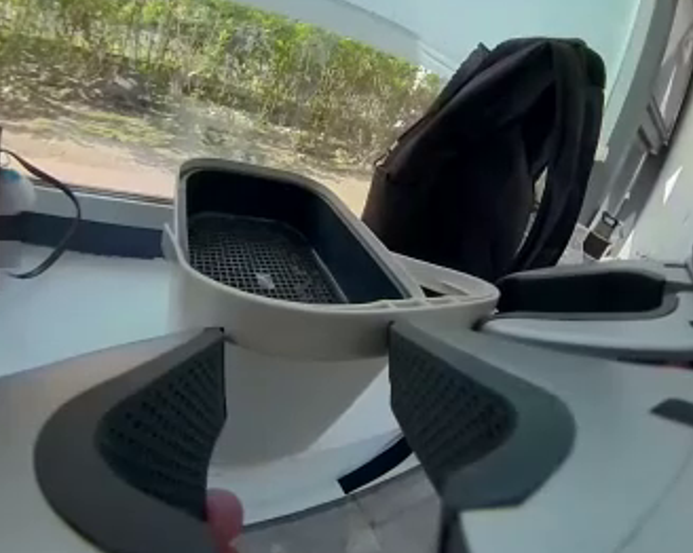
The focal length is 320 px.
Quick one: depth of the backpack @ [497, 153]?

16.3 inches.

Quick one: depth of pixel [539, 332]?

5.0 inches.

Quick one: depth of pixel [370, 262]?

11.3 inches.

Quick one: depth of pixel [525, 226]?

20.6 inches.

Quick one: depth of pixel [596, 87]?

12.4 inches.

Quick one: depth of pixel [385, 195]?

16.4 inches.

